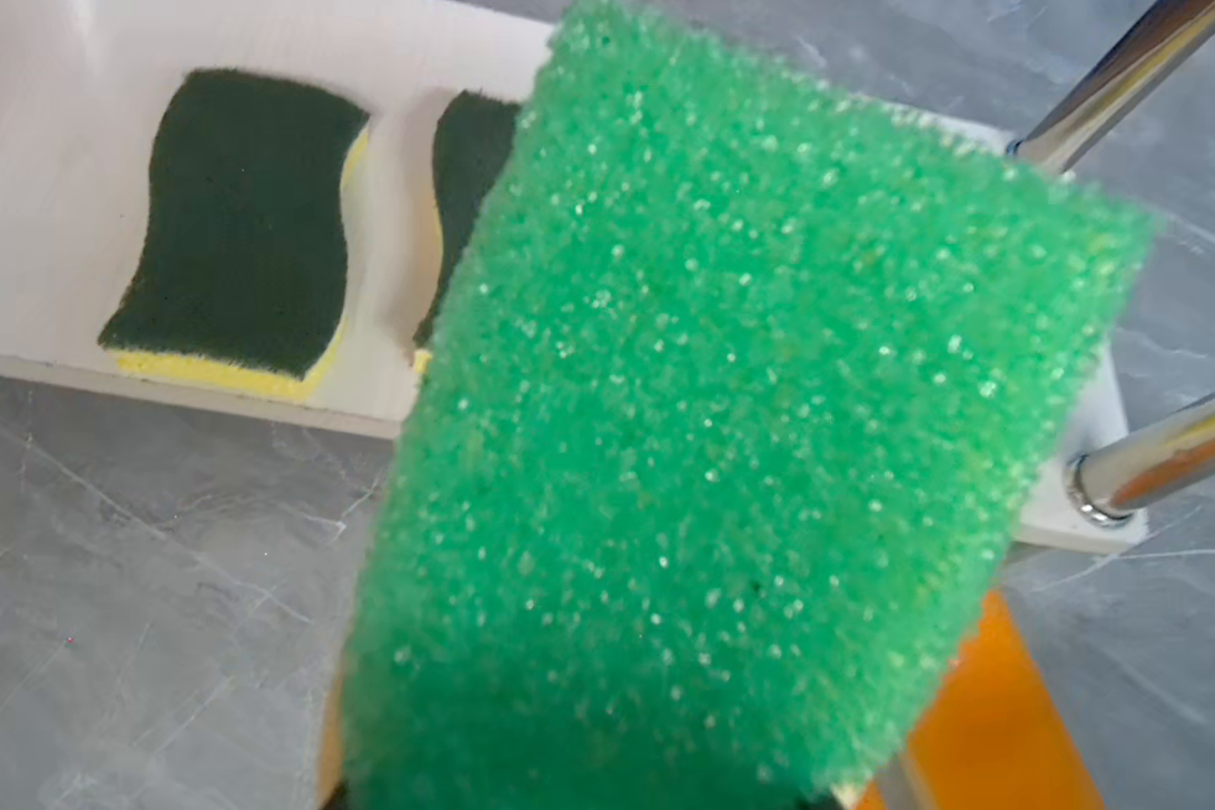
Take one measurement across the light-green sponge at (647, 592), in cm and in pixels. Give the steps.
Physical size ≈ 6.0 cm
Endpoints: (391, 483), (921, 708)
Size in the image = sqrt((921 - 391)^2 + (708 - 483)^2) = 576 px
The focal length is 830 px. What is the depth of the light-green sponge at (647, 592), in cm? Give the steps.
Distance = focal length * physical size / size in the image = 830 * 6.0 / 576 = 8.6 cm
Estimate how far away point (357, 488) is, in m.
0.349
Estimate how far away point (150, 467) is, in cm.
33.6
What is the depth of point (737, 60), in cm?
9.2
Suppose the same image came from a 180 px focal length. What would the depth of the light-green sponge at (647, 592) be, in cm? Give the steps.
Distance = focal length * physical size / size in the image = 180 * 6.0 / 576 = 1.9 cm
